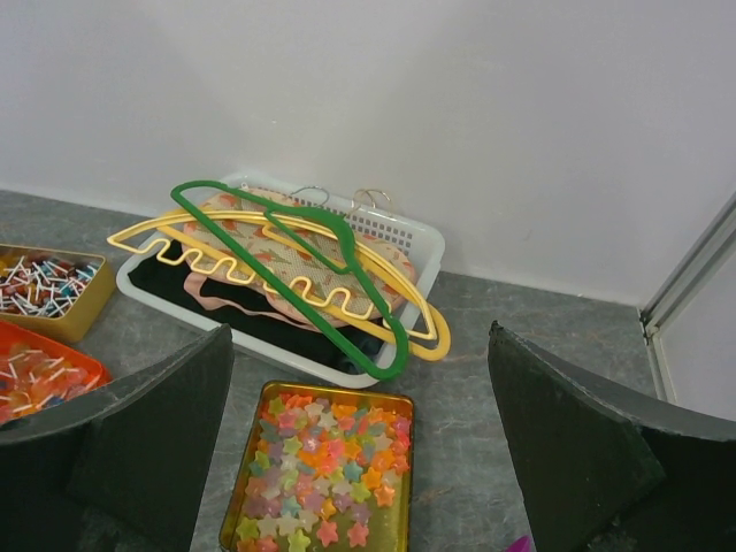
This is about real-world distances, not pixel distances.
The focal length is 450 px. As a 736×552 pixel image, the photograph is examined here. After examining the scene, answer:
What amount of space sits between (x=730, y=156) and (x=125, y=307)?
782 mm

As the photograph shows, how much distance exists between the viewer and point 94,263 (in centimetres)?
65.7

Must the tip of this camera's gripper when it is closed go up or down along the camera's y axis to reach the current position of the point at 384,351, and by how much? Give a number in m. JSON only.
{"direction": "down", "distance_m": 0.056}

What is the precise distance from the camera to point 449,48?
49.2cm

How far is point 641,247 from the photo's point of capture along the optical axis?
606 mm

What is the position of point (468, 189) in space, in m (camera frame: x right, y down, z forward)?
(0.139, -0.118, 0.606)

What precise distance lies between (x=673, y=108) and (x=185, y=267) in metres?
0.591

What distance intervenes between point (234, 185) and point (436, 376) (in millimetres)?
398

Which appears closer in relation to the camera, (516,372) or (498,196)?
(516,372)

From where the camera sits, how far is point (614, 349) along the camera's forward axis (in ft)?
1.989

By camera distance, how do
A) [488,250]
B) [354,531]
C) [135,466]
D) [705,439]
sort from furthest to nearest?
1. [488,250]
2. [354,531]
3. [135,466]
4. [705,439]

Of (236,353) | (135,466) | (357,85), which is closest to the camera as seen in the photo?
(135,466)

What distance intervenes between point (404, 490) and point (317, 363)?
0.158 m

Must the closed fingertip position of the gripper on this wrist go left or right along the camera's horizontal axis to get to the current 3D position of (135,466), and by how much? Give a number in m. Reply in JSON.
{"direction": "left", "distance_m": 0.043}

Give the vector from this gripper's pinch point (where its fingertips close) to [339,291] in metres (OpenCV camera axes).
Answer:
(-0.027, -0.004, 0.355)

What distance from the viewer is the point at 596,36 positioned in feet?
1.486

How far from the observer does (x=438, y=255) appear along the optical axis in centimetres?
56.5

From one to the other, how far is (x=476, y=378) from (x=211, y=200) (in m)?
0.429

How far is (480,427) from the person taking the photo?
1.724ft

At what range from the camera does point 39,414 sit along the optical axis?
3.25 inches

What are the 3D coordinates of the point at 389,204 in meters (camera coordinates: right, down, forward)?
(0.033, -0.104, 0.646)

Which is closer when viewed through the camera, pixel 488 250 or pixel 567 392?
pixel 567 392

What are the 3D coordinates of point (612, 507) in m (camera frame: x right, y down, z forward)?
(0.042, 0.040, 0.077)

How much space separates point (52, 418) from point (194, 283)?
1.637ft

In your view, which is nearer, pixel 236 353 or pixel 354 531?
pixel 354 531

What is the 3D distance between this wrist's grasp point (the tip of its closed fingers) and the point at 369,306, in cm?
34.1

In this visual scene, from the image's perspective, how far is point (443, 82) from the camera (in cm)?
51.8
